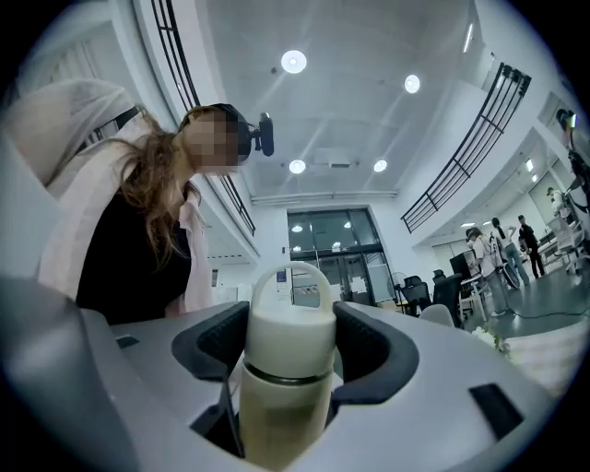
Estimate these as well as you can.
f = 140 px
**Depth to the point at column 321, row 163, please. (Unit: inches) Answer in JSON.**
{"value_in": 185.7}

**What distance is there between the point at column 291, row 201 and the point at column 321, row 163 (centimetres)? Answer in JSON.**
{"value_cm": 186.6}

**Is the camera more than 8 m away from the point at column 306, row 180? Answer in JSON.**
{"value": false}

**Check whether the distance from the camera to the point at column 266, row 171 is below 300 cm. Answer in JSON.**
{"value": false}

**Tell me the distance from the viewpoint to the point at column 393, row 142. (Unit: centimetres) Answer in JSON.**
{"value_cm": 376.7}

